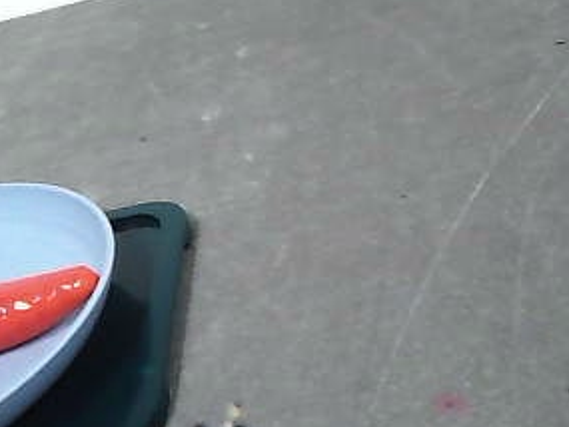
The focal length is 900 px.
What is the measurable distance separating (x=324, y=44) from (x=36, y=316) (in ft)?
0.934

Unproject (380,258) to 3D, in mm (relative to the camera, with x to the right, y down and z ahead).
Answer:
(38, 18, 360)

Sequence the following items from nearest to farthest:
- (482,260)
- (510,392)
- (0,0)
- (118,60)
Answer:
(510,392) → (482,260) → (118,60) → (0,0)

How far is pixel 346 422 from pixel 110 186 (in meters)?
0.224

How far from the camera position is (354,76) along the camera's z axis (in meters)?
0.509

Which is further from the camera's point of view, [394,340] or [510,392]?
[394,340]

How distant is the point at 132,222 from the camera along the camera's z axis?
41.9 centimetres

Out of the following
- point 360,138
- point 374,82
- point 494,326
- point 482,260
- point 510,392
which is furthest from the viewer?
point 374,82

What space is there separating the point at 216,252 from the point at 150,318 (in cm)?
5.3

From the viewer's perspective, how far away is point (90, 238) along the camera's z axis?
1.222 feet

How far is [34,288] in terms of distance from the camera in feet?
1.126

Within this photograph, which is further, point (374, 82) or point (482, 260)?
point (374, 82)

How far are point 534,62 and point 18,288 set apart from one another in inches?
11.03

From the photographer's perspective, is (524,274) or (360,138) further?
(360,138)

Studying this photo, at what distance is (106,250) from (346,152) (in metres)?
0.140

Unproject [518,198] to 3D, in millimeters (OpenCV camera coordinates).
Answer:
(94, -6, 373)

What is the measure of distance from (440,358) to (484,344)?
0.60 inches

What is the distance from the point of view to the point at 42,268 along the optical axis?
38.3cm

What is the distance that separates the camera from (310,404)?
0.300 meters

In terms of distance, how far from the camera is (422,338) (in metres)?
0.315

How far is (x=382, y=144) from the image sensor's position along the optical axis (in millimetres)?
437

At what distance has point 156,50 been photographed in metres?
0.618

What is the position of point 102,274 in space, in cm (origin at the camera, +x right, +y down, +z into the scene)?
(-6.9, 2.3, 33.9)
